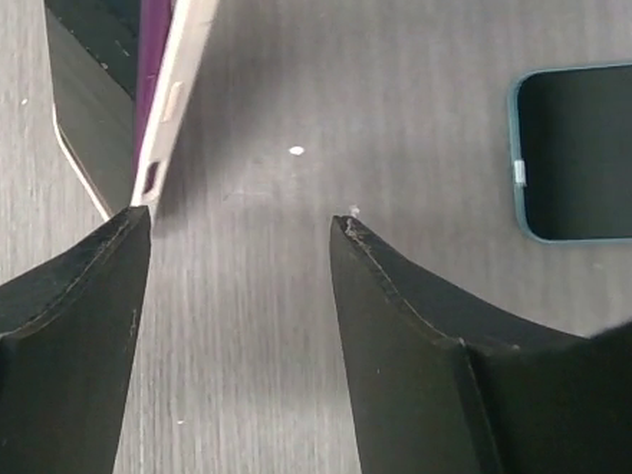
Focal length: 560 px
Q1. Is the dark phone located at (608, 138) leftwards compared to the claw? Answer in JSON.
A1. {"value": false}

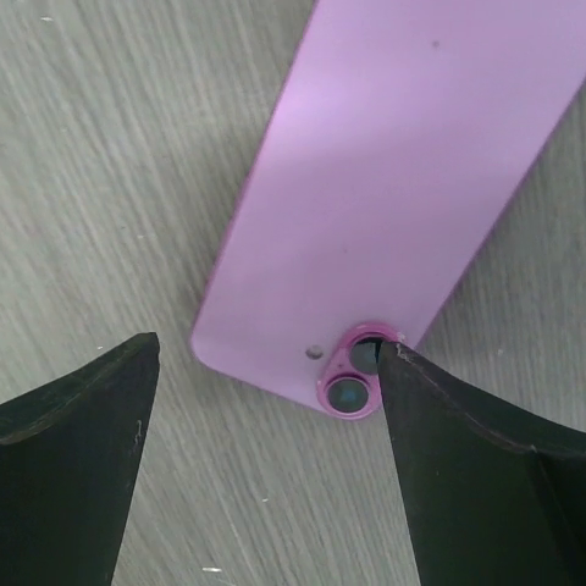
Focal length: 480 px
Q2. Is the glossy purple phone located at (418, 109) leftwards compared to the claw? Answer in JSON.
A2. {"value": false}

